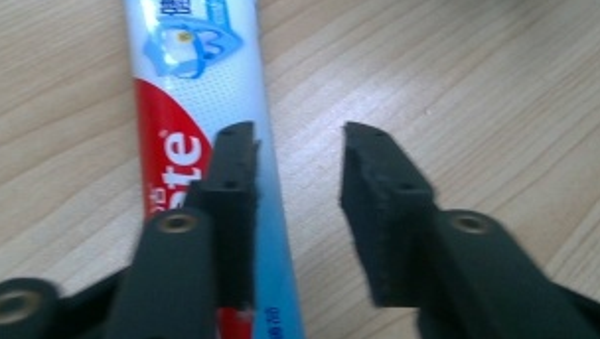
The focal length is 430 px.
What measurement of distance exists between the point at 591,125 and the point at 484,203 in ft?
0.203

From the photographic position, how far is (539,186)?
6.42 inches

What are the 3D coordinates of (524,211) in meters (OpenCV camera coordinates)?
(0.080, 0.015, 0.158)

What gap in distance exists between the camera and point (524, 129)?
17.2 centimetres

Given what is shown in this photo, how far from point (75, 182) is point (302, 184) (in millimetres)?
77

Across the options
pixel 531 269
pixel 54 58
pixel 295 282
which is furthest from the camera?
pixel 54 58

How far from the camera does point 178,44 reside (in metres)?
0.138

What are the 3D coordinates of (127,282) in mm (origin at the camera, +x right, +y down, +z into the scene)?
(-25, 16, 60)

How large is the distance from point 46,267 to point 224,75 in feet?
0.270

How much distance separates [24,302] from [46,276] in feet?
0.268

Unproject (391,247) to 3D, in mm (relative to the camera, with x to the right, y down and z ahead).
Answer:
(17, 15, 82)

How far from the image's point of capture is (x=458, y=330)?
0.221 ft

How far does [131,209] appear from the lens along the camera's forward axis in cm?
13.9

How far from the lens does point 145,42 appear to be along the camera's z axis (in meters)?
0.138

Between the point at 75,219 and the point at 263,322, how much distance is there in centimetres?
7.2

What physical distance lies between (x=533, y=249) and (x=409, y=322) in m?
0.053

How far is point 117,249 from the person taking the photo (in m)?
0.134

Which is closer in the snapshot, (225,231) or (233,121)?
(225,231)

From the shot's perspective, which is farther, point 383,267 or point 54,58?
point 54,58

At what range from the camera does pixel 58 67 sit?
0.155 m

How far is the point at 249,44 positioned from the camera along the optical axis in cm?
14.3

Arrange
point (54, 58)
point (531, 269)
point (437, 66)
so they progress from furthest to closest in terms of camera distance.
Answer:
point (437, 66), point (54, 58), point (531, 269)
